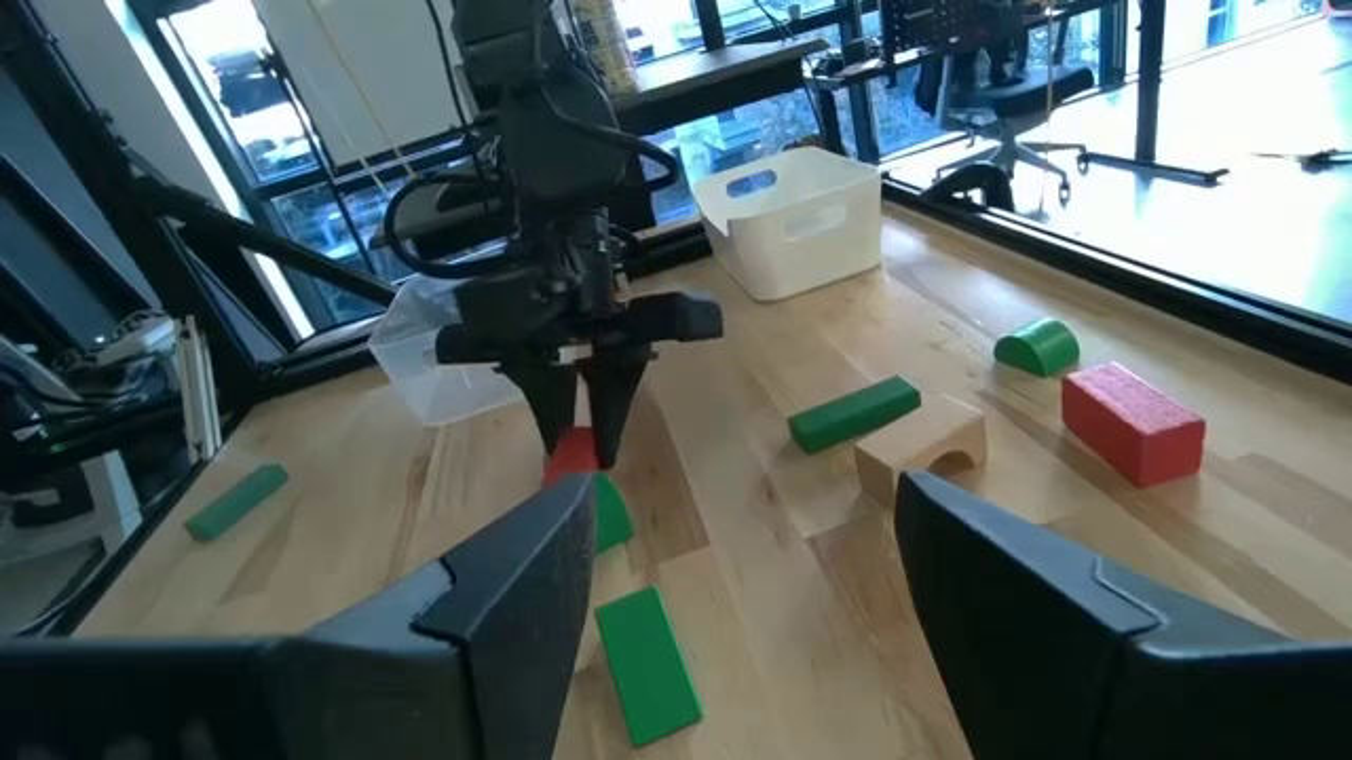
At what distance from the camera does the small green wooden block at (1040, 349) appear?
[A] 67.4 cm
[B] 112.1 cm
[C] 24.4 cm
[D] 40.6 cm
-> [D]
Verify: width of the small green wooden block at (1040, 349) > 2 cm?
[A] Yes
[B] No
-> [A]
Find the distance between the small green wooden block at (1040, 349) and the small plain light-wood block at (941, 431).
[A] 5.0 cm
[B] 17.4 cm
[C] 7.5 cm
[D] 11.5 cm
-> [D]
